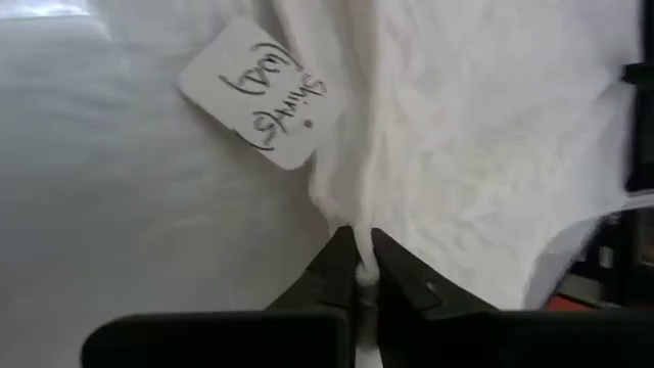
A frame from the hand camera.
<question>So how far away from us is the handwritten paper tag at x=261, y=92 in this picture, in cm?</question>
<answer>Approx. 12.6 centimetres</answer>
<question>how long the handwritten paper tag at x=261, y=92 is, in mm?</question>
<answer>Approx. 58 millimetres</answer>
